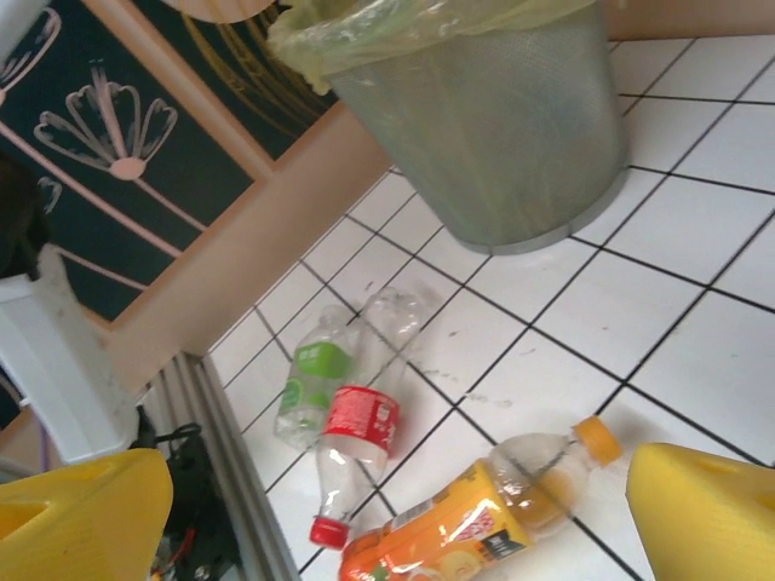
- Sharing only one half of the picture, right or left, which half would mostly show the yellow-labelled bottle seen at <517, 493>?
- Right.
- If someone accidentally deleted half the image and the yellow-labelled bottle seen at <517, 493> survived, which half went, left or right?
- Left.
